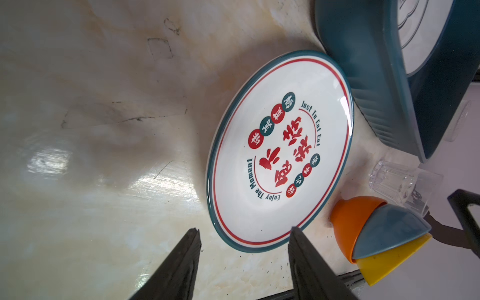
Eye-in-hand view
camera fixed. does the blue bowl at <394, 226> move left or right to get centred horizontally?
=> left
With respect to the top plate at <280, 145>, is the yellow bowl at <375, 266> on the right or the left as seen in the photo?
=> right
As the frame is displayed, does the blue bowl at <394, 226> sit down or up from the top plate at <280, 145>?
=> down
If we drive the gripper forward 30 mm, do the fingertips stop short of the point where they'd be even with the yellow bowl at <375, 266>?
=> yes
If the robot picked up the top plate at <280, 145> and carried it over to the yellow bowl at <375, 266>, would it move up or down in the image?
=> down
